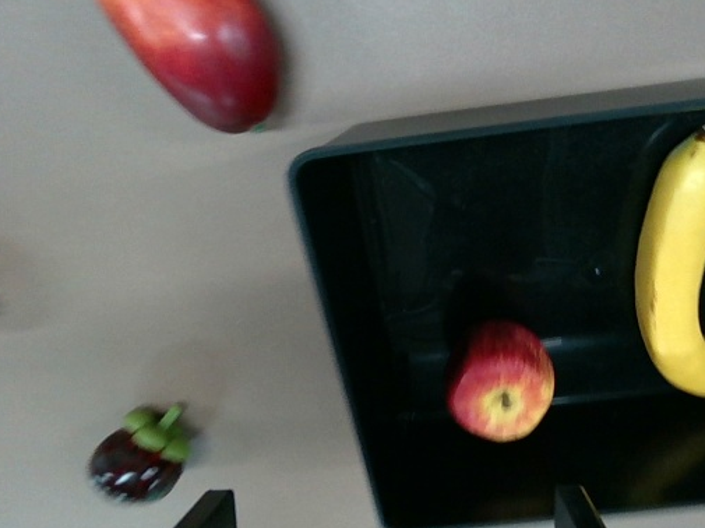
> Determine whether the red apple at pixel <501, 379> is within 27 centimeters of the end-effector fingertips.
yep
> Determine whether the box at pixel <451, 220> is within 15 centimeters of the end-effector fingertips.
nope
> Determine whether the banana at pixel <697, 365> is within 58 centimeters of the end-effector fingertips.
yep
